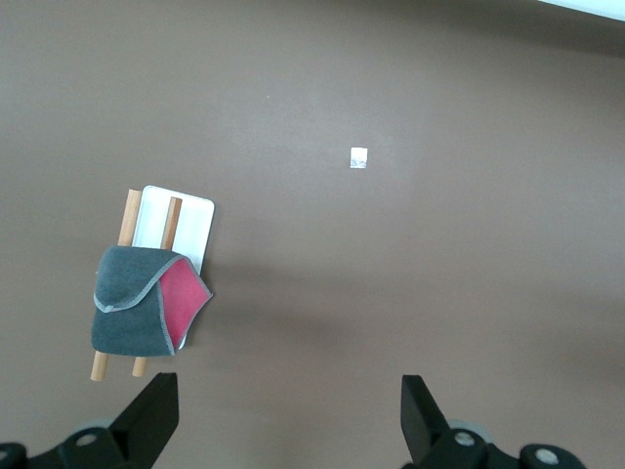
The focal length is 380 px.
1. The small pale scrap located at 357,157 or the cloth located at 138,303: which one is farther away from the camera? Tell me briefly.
The small pale scrap is further.
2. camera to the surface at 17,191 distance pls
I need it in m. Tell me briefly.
Depth: 0.553 meters.
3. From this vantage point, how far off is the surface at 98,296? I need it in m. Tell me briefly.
The surface at 98,296 sits about 0.441 meters away.
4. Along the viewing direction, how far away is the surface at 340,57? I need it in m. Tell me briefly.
It's about 0.558 meters away.
